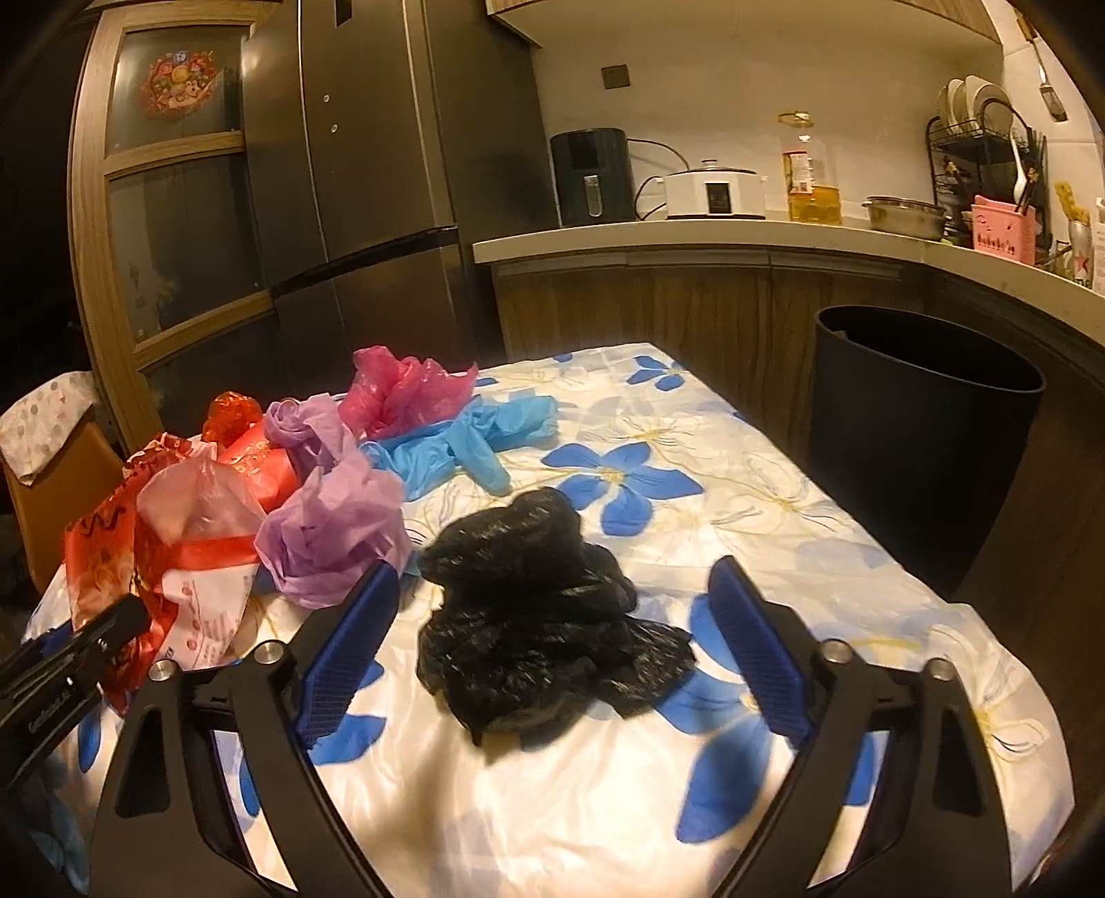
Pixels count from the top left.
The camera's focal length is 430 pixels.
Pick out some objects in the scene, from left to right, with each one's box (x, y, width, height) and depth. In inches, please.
1. gray refrigerator: [242, 0, 315, 395]; 27.0 in
2. purple plastic bag: [255, 450, 157, 159]; 6.7 in
3. purple plastic bag: [264, 394, 92, 89]; 9.6 in
4. pink plastic bag: [339, 345, 139, 96]; 10.7 in
5. blue plastic bag: [360, 397, 197, 104]; 10.6 in
6. black plastic bag: [418, 488, 276, 256]; 5.0 in
7. black air fryer: [550, 128, 86, 99]; 38.2 in
8. cooking oil bottle: [778, 111, 64, 113]; 30.3 in

